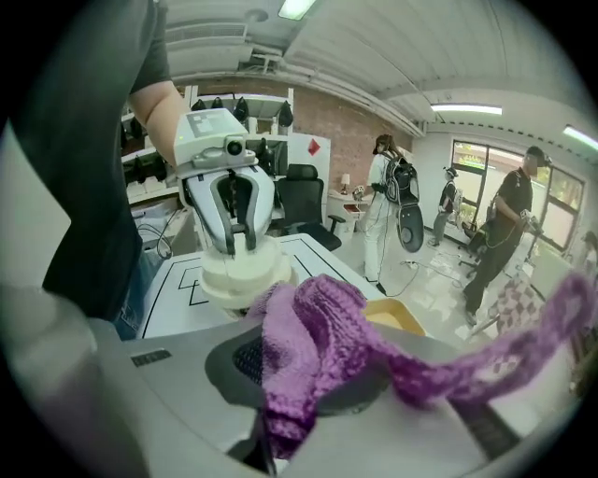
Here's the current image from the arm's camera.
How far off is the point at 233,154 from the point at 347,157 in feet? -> 9.9
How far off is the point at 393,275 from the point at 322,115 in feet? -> 9.2
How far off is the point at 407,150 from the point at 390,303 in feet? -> 16.5
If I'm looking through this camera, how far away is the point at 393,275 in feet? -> 5.5
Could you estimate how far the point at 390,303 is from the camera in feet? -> 0.9
